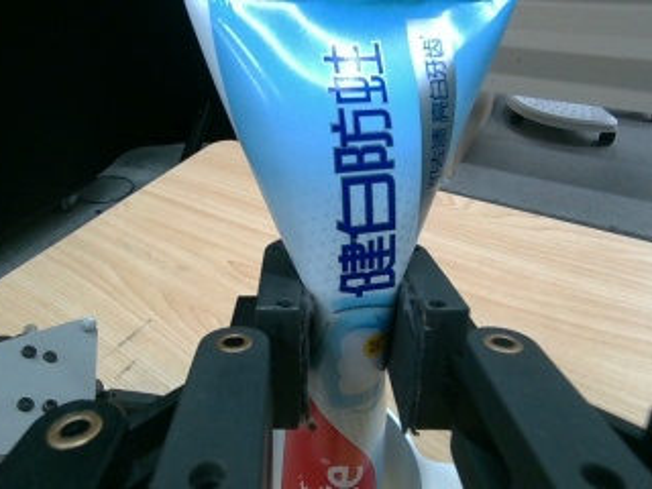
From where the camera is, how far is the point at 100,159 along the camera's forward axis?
4.785 ft

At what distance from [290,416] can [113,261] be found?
1.116 ft

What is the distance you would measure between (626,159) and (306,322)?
1944 millimetres

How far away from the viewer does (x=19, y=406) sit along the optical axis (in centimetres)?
12.8

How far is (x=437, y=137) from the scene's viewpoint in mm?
72

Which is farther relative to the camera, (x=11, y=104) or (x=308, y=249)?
(x=11, y=104)

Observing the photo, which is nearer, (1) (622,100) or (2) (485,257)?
(2) (485,257)

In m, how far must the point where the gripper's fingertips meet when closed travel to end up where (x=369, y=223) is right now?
0.039

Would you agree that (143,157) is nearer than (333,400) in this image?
No

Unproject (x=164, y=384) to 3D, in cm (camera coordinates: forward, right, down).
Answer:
(27.8, -10.4, 9.0)

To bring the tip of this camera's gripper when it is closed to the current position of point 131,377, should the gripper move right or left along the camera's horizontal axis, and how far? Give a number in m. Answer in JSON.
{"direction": "left", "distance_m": 0.130}

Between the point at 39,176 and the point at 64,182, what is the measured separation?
8.8 centimetres

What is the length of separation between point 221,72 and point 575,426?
0.230 feet

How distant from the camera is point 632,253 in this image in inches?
14.27

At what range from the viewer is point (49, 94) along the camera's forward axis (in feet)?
3.946

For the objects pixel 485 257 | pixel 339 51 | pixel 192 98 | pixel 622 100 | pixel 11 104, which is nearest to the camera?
pixel 339 51

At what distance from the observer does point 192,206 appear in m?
0.434

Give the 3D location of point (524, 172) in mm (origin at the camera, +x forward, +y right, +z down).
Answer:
(1620, 710, -259)

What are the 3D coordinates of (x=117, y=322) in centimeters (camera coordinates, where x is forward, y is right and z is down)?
(31.8, -15.4, 5.8)

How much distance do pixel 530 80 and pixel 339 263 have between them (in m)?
1.460

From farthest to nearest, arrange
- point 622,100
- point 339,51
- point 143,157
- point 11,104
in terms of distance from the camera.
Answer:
point 143,157 → point 622,100 → point 11,104 → point 339,51

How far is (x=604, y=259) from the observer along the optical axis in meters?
0.358

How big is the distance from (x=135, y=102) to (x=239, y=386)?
5.373 feet

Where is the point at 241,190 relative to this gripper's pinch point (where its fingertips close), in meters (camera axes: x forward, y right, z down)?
(0.341, -0.090, -0.062)

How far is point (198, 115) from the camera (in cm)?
147.2

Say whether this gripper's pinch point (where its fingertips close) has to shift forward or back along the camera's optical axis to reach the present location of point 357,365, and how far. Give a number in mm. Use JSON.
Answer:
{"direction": "back", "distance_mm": 25}

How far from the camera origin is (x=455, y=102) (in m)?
0.071
